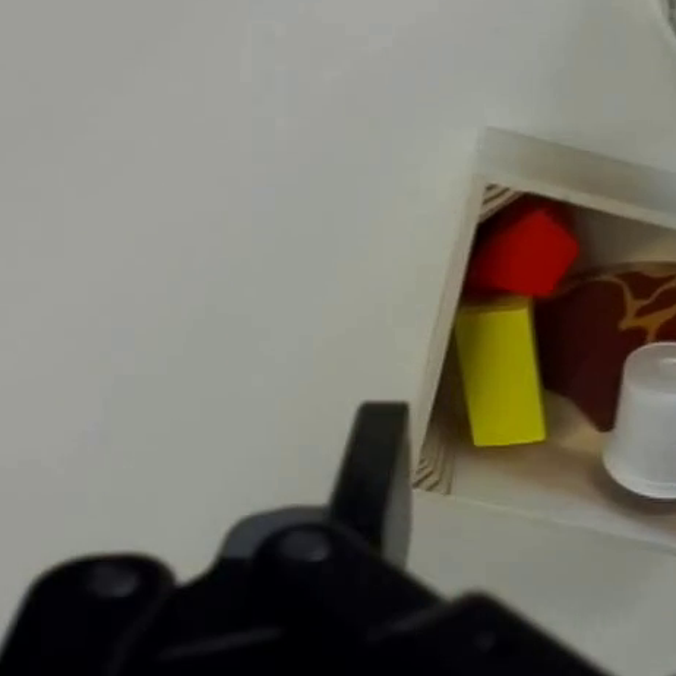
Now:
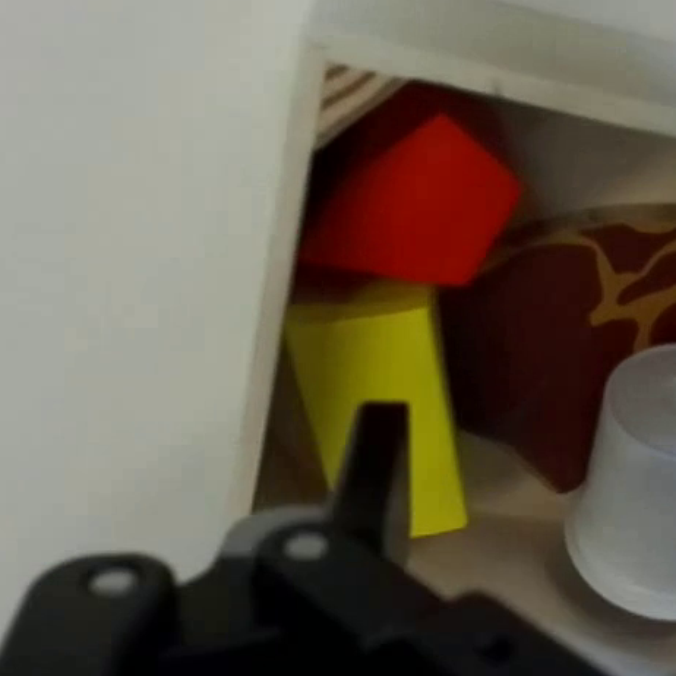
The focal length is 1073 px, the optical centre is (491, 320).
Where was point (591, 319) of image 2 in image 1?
[620, 326]
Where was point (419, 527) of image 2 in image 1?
[517, 437]
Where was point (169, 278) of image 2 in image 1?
[383, 293]
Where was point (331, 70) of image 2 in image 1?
[489, 185]
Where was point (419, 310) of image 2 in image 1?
[522, 311]
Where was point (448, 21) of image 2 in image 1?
[545, 162]
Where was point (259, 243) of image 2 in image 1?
[435, 275]
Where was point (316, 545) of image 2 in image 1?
on the gripper
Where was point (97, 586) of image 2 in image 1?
on the gripper
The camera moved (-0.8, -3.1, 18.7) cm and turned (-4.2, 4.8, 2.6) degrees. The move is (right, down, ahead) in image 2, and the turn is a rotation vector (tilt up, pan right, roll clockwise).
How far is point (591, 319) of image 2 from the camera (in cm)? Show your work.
In image 1: (620, 326)
Lens distortion: small
Without the rotation = (620, 326) rotated by (4.2, -4.8, -2.6) degrees = (528, 244)
Parallax in y = 244 - 319 = -75 px
Pixels from centre = 244 - 320 = -76 px
Depth = (focal length · move down - pixels from centre · move ahead) / parallax = (1073 · (-3.1) - (-76) · 18.7) / (-75) = (-3326.3 - (-1421.2)) / (-75) = -1905.1 / (-75) = 25.4 cm
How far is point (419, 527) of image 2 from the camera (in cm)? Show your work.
In image 1: (517, 437)
Lens distortion: small
Without the rotation = (517, 437) rotated by (4.2, -4.8, -2.6) degrees = (431, 359)
Parallax in y = 359 - 527 = -168 px
Pixels from centre = 359 - 320 = 39 px
Depth = (focal length · move down - pixels from centre · move ahead) / parallax = (1073 · (-3.1) - 39 · 18.7) / (-168) = (-3326.3 - 729.3) / (-168) = -4055.6 / (-168) = 24.1 cm
